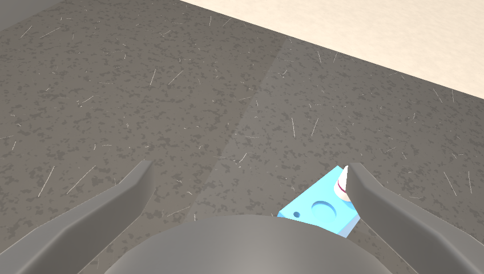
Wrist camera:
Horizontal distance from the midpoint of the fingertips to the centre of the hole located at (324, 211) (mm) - 84 millimeters
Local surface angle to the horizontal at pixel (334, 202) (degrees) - 1 degree
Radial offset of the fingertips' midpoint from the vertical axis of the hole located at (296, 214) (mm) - 63 millimeters
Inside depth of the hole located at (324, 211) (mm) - 3 millimeters
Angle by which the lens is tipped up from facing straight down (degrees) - 47 degrees
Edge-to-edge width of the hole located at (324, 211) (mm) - 19 millimeters
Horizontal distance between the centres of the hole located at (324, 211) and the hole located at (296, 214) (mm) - 22 millimeters
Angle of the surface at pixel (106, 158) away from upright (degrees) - 90 degrees
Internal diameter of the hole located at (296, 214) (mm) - 5 millimeters
